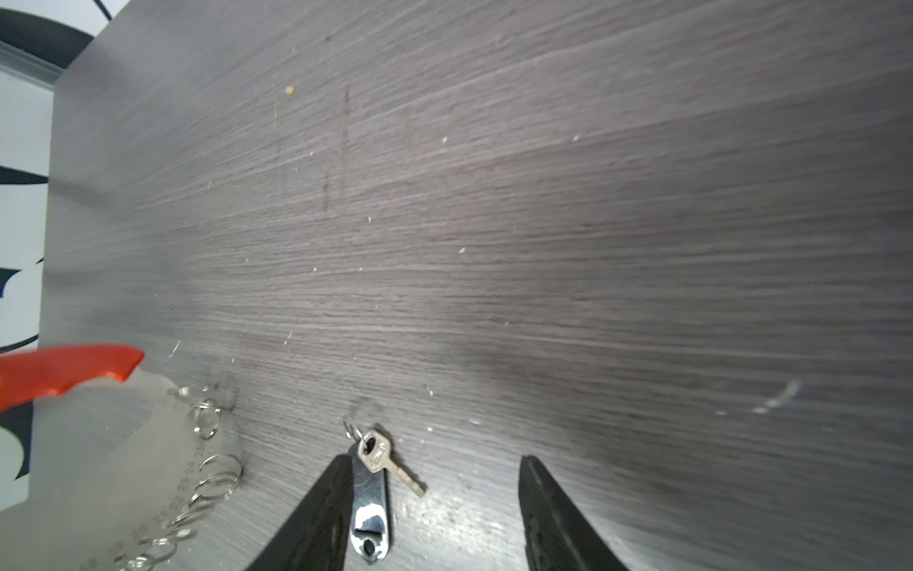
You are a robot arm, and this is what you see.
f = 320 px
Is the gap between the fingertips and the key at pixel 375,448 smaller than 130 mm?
yes
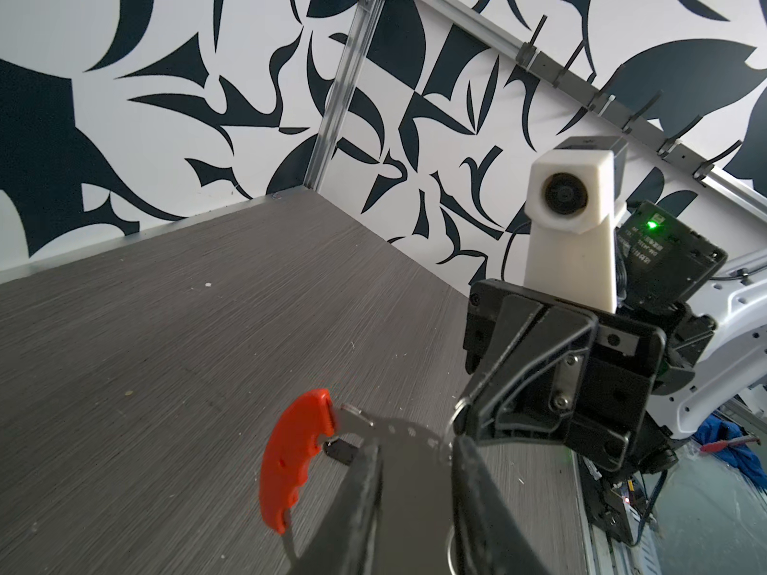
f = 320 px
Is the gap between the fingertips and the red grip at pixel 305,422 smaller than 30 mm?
no
